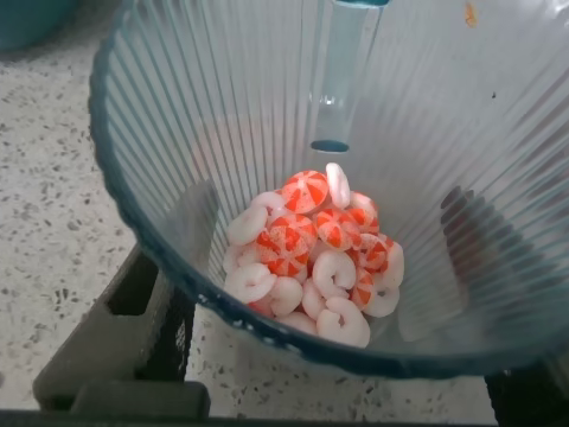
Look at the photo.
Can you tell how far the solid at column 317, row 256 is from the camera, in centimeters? 12.0
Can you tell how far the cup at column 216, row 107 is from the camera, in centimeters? 12.3
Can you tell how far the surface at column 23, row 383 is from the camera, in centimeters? 13.9
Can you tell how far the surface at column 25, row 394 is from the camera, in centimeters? 13.7
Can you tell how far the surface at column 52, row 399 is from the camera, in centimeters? 6.4
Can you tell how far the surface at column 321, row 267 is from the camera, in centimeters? 11.7
